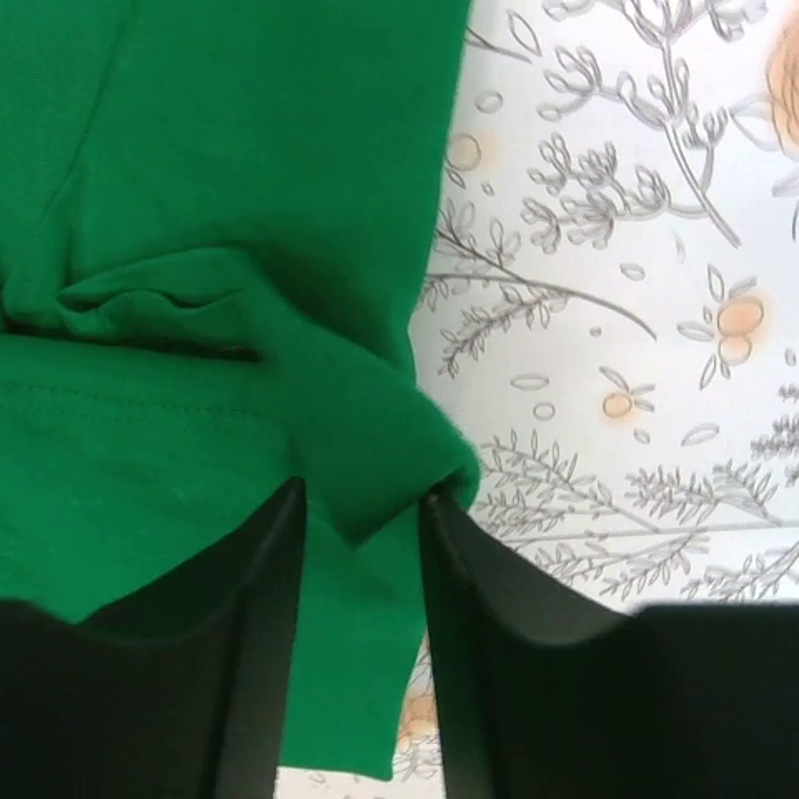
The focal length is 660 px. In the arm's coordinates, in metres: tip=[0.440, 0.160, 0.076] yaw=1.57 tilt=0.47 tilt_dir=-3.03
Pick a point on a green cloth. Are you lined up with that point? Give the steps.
Green cloth: pixel (90, 192)
Going straight down, the gripper lands at: (363, 467)
Gap right in the picture ≈ -0.072 m
Gap up in the picture ≈ 0.062 m
Picture right, in the arm's axes = (cos(yaw), sin(yaw)) = (cos(1.57), sin(1.57)) = (0.001, 1.000)
Picture up, in the arm's axes = (-sin(yaw), cos(yaw)) = (-1.000, 0.001)
Move = gap right · picture right + gap up · picture up = -0.072 · (0.001, 1.000) + 0.062 · (-1.000, 0.001) = (-0.062, -0.072) m
New position = tip + move = (0.440, 0.160) + (-0.062, -0.072) = (0.378, 0.088) m
Distance to move = √((-0.062)² + (-0.072)²) = 0.095 m
Lined up (within 0.02 m)? 0.095 ≥ 0.02, so no
